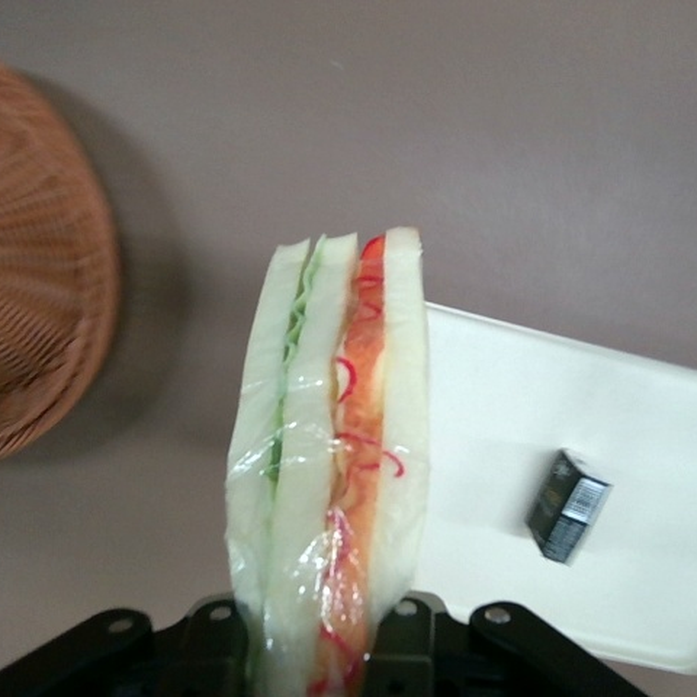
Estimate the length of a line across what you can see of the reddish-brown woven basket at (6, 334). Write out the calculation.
Actual span ≈ 23.7 cm
Opposite edges: (26, 84), (26, 443)
Apparent span = 443 − 84 = 359 px
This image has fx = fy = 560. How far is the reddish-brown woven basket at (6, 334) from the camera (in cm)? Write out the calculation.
Distance = focal length × actual span / apparent span = 560 × 23.7 / 359 = 37.0 cm
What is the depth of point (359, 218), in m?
0.42
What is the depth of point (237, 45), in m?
0.40
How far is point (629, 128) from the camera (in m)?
0.41
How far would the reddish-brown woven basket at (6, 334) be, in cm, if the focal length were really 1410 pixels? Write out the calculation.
Distance = focal length × actual span / apparent span = 1410 × 23.7 / 359 = 93.1 cm
